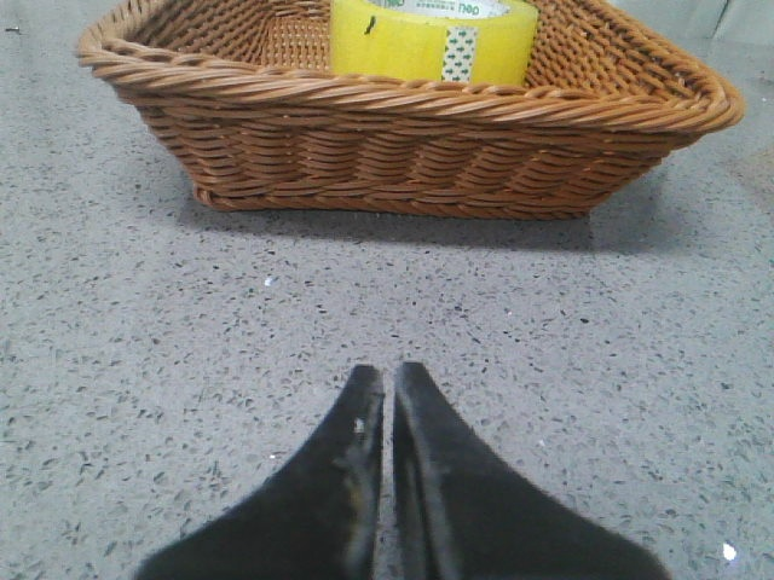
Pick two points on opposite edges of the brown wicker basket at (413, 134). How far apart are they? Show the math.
Physical span: about 21.2 cm
Edge pixels: (138, 109), (743, 109)
Span in pixels = 743 - 138 = 605 px
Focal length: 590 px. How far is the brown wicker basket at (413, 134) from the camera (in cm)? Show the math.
Distance = focal length * physical span / span in pixels = 590 * 21.2 / 605 = 20.7 cm
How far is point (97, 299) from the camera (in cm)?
19.9
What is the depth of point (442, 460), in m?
0.075
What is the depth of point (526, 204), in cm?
25.3
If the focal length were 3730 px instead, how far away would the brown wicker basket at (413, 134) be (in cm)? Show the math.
Distance = focal length * physical span / span in pixels = 3730 * 21.2 / 605 = 130.7 cm
